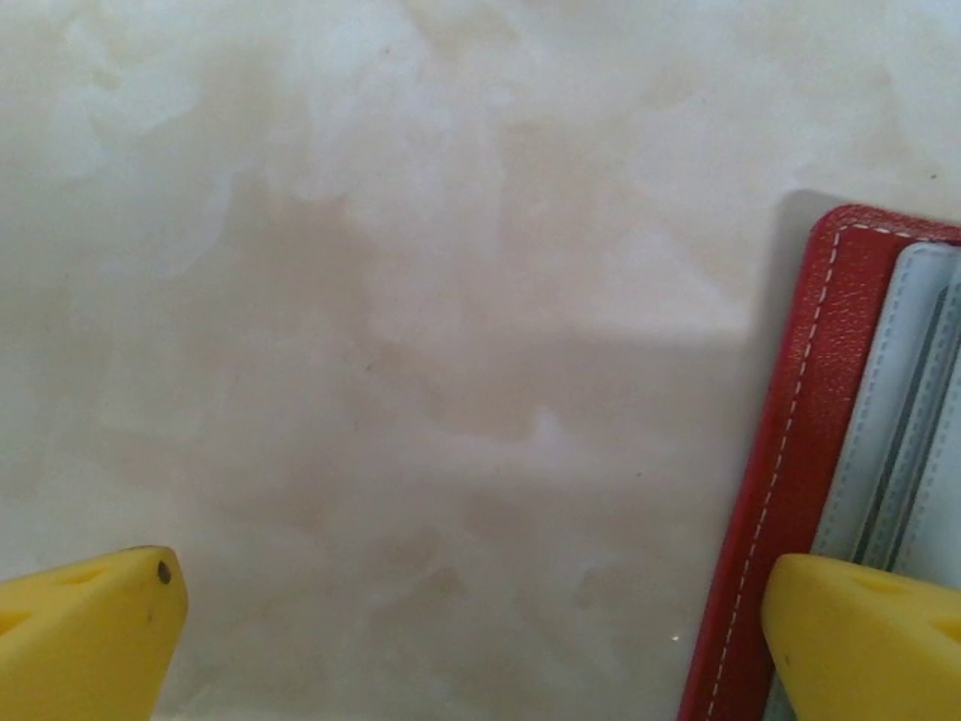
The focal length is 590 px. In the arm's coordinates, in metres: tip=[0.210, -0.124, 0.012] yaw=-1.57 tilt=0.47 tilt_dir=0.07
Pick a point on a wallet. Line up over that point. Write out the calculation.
Wallet: at (849, 479)
Going straight down, the gripper lands at: (476, 570)
Error right in the picture ≈ 0.058 m
Error up in the picture ≈ 0.016 m
Picture right, in the arm's axes = (cos(yaw), sin(yaw)) = (cos(-1.57), sin(-1.57)) = (0.001, -1.000)
Picture up, in the arm's axes = (-sin(yaw), cos(yaw)) = (1.000, 0.001)
Move = error right * picture right + error up * picture up = 0.058 * (0.001, -1.000) + 0.016 * (1.000, 0.001) = (0.016, -0.058) m
Target = tip + move = (0.210, -0.124) + (0.016, -0.058) = (0.226, -0.182) m
Distance to move = sqrt(0.016^2 + (-0.058)^2) = 0.060 m
Lined up before moving (within 0.02 m)? 0.060 >= 0.02, so no
